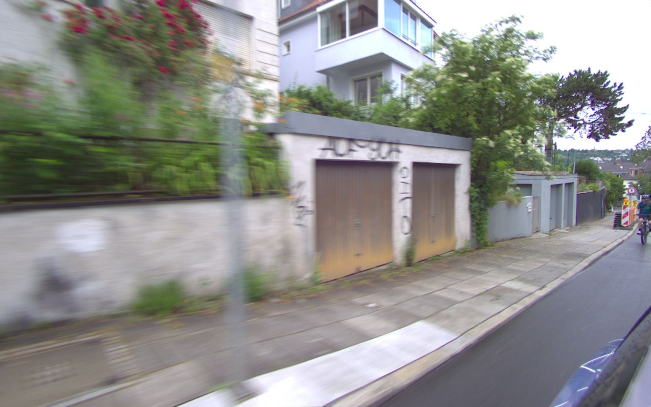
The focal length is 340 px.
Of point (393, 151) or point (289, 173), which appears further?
point (393, 151)

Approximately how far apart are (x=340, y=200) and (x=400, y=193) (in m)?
1.66

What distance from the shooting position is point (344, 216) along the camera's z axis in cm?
591

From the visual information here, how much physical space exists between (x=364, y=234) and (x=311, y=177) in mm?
1711

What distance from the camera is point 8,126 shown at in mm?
2992

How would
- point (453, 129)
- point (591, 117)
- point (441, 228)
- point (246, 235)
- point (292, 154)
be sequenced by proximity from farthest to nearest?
1. point (591, 117)
2. point (453, 129)
3. point (441, 228)
4. point (292, 154)
5. point (246, 235)

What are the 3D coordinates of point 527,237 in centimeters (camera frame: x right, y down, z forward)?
(747, 131, 1216)

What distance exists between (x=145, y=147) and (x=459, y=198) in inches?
291

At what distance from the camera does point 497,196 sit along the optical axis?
427 inches

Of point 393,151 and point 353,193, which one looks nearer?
point 353,193

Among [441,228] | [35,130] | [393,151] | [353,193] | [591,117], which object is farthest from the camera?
[591,117]

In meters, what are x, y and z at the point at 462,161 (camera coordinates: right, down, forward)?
(3.58, -0.93, 8.54)

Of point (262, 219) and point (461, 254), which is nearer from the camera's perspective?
point (262, 219)

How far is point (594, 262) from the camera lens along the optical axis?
26.4 ft

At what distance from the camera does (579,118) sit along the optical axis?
34630 mm

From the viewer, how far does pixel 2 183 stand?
3078mm

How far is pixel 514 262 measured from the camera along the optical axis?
7570 millimetres

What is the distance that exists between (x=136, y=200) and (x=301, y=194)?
88.5 inches

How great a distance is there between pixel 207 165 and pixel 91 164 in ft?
4.12

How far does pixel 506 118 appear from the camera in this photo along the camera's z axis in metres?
8.93

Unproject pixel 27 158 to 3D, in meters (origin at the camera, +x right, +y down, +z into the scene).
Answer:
(-2.77, -0.37, 3.18)

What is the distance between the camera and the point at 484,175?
9328mm

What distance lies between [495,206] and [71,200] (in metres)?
9.73
